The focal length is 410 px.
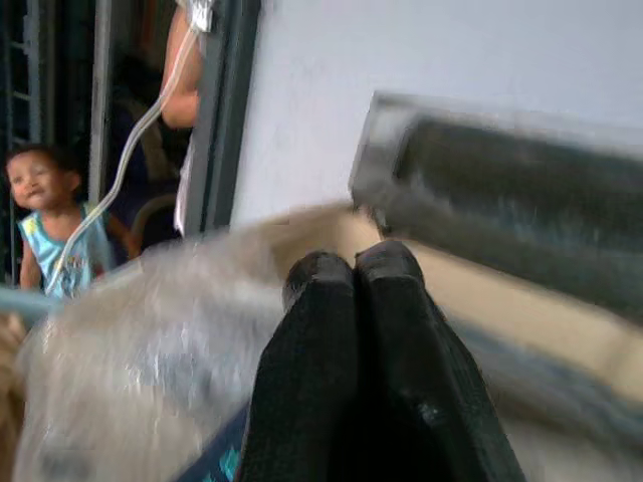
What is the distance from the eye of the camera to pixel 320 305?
68mm

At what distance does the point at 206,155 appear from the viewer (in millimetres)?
747

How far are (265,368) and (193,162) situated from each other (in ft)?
2.493

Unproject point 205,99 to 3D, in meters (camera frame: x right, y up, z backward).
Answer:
(-0.208, 0.244, -0.727)

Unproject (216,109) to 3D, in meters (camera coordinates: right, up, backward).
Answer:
(-0.186, 0.223, -0.718)

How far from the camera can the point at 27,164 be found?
1179 millimetres

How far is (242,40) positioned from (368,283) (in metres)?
0.695

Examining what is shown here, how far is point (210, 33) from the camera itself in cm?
69.5

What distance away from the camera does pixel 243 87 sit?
702 millimetres

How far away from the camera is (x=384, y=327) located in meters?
0.064

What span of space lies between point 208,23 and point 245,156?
0.226 m

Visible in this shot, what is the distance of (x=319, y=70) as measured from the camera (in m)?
0.609

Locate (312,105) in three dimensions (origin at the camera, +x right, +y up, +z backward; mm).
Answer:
(-14, 199, -621)

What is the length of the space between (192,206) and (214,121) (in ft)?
0.559

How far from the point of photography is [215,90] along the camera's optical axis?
0.709 m

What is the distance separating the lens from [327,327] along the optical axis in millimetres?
63
